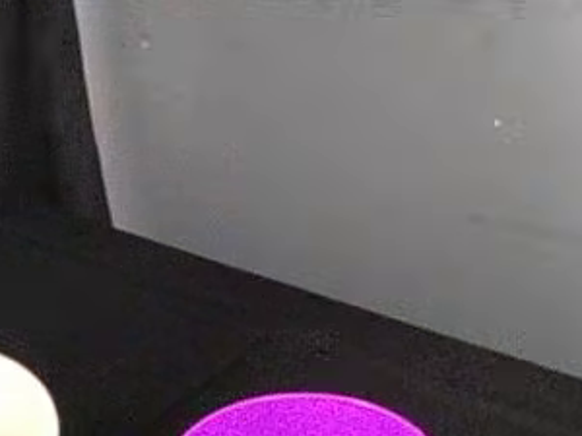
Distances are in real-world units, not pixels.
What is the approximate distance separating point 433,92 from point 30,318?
1.395ft

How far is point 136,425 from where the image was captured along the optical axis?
344 millimetres

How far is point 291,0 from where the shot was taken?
0.751m

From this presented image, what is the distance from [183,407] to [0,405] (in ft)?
0.392

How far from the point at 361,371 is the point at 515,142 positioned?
362 millimetres

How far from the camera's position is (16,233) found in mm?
532

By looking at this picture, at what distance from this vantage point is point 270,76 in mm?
791

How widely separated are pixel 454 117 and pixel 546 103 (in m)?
0.080

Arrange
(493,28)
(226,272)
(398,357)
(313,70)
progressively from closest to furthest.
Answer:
(398,357) → (226,272) → (493,28) → (313,70)

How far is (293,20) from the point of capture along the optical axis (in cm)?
75.6

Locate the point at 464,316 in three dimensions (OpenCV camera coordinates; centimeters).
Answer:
(17.0, 9.8, 76.0)

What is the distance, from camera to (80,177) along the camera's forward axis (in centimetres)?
85.7

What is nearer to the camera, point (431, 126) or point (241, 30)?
point (431, 126)

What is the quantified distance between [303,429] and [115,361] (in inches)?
9.85

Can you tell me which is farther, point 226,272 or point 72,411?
point 226,272

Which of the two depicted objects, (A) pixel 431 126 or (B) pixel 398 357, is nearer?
(B) pixel 398 357

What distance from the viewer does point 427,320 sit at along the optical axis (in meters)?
0.781

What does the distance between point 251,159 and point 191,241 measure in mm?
153

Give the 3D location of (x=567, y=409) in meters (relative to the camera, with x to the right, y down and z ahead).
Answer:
(0.126, 0.088, 0.354)

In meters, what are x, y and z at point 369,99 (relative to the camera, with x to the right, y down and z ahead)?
(0.074, -0.112, 0.737)

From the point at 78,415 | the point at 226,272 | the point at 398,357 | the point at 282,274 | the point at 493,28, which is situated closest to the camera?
the point at 78,415

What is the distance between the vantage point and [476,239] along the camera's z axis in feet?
2.378

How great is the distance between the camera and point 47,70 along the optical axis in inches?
32.43
